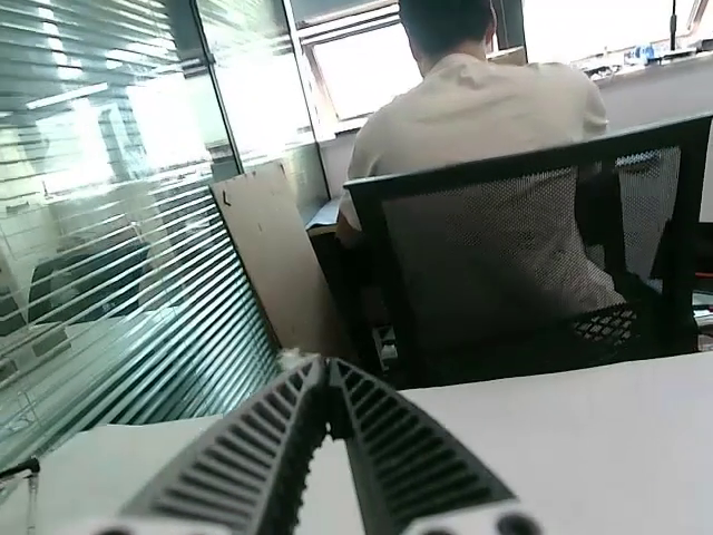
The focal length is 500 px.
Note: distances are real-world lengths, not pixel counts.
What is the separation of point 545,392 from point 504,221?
1.010 ft

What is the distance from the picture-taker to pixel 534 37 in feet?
7.485

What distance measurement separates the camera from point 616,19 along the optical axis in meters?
2.167

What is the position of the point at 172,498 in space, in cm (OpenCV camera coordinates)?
(-3.1, 3.8, 8.5)

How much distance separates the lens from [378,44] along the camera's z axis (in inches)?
93.66

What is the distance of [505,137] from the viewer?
0.805 m

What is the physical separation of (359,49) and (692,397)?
2.293 meters

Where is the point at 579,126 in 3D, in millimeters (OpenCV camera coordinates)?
(358, -232, 816)

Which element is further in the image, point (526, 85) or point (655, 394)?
point (526, 85)

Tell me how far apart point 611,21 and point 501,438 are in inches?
91.18

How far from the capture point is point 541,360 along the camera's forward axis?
0.825m

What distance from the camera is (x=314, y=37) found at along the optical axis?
242.1cm

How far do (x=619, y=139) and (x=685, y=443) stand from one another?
0.419 m

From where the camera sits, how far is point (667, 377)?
47.1cm

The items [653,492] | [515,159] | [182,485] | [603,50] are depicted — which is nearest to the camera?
[182,485]

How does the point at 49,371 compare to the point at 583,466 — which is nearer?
the point at 583,466

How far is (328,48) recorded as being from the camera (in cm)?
240.9

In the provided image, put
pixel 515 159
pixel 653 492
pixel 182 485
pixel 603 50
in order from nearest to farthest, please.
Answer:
pixel 182 485, pixel 653 492, pixel 515 159, pixel 603 50

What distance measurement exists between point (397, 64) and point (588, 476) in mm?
2296

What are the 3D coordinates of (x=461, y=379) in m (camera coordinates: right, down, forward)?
(0.180, 0.189, 0.874)

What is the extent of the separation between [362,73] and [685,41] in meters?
1.390

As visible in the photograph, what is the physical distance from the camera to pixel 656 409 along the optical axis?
435mm

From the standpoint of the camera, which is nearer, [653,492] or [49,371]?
[653,492]
